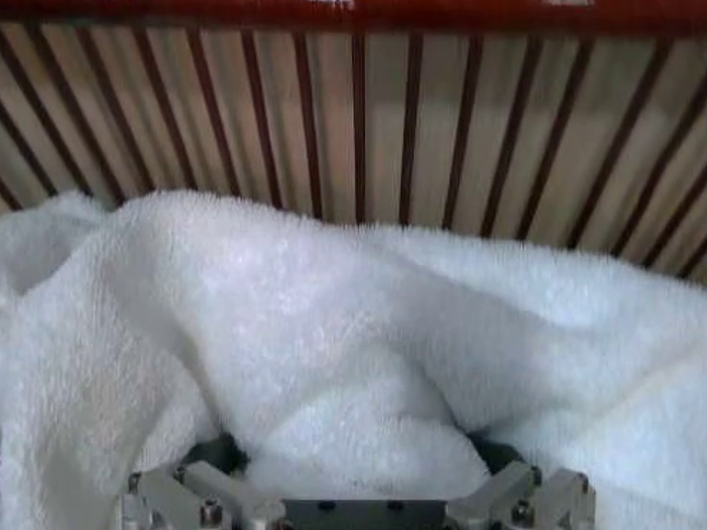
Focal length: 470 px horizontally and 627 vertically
Range to the surface at x=425, y=512? Answer in cm.
13.6cm
If I'm looking through this camera, how far away is the surface at x=550, y=6? Answer in cm.
14.8cm
How far does the surface at x=384, y=9 lie from the point of view of this shot? Answer in cm.
15.3cm
Please tell me the depth of the surface at x=371, y=17 as seen from the camera. Answer in cm.
15.5cm
the surface at x=309, y=10 further than 6cm from cam
Answer yes or no.
Yes
Is the separation between the surface at x=455, y=2 and the camera under 6cm? Answer yes or no.
No
Please estimate how far the surface at x=425, y=512 lies from the surface at x=384, y=9. Answer in cm.
11.9cm
